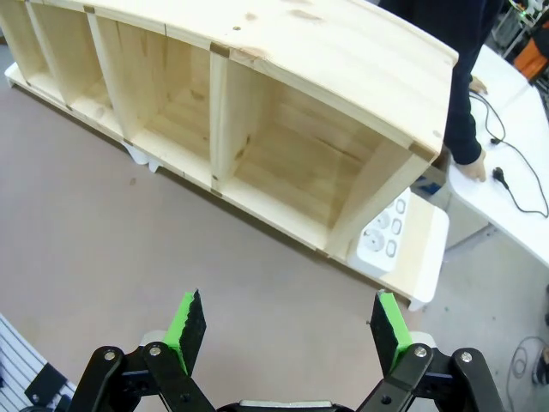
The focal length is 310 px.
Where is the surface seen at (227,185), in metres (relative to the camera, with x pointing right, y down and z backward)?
(-0.075, -0.046, -0.485)

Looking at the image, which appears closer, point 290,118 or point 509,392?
point 290,118

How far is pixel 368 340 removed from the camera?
0.489 meters

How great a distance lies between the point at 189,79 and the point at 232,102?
0.293 meters

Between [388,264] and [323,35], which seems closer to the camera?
[323,35]

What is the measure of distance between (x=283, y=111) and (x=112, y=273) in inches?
15.82

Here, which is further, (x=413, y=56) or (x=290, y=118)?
(x=290, y=118)

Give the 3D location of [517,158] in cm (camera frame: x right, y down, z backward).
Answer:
(86.8, -20.2, -85.7)

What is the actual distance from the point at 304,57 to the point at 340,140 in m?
0.287

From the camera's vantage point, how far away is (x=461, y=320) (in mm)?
1522

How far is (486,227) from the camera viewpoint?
0.861 metres

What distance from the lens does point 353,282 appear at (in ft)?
1.730

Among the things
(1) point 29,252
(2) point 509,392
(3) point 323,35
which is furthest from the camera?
(2) point 509,392

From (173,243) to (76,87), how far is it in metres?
0.374

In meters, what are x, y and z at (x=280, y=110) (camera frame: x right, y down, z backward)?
(0.008, -0.182, -0.522)

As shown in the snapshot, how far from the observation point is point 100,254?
0.469 metres

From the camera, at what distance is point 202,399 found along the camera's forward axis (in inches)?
2.90

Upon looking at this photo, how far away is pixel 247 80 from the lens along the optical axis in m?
0.332

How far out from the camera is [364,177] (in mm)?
455

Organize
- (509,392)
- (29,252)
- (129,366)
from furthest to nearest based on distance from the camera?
(509,392) > (29,252) > (129,366)

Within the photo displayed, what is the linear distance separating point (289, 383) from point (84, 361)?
13.09 inches

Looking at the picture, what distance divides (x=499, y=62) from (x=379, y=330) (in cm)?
178.5

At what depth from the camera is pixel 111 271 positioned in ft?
1.511
